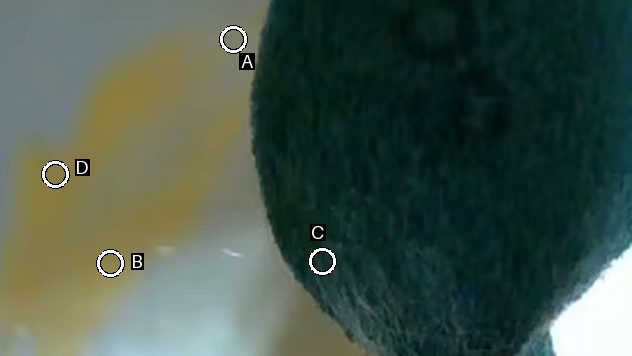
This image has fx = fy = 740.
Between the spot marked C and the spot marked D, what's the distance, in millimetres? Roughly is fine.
55 millimetres.

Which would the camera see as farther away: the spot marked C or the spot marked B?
The spot marked B.

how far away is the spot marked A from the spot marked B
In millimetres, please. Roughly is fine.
40 millimetres.

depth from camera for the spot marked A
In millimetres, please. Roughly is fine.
122 millimetres.

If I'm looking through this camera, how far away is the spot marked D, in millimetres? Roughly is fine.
121 millimetres.

